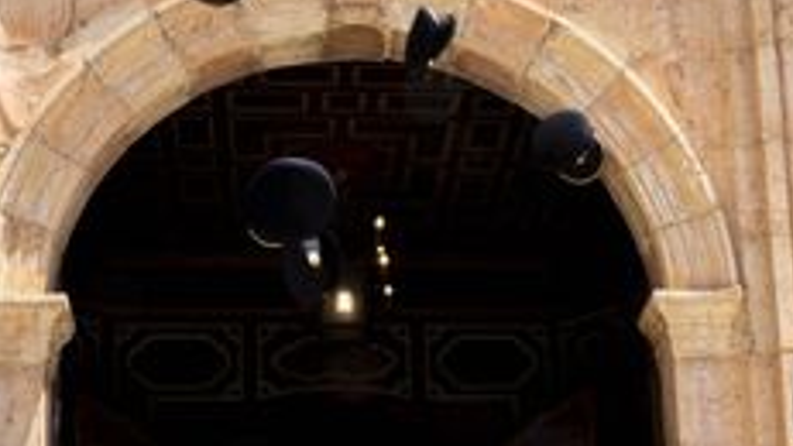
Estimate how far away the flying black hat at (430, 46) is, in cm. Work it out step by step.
Endpoints: (441, 12), (417, 76)
True size ~ 27.9 cm
Size in pixels = sqrt((441 - 417)**2 + (76 - 12)**2) = 68 px
Focal length ~ 1690 px
Depth = focal length * true size / size in pixels = 1690 * 27.9 / 68 = 693.4 cm
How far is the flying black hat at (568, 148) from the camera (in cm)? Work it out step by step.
Endpoints: (569, 108), (569, 185)
True size ~ 31.1 cm
Size in pixels = 185 - 108 = 77 px
Depth = focal length * true size / size in pixels = 1690 * 31.1 / 77 = 682.6 cm
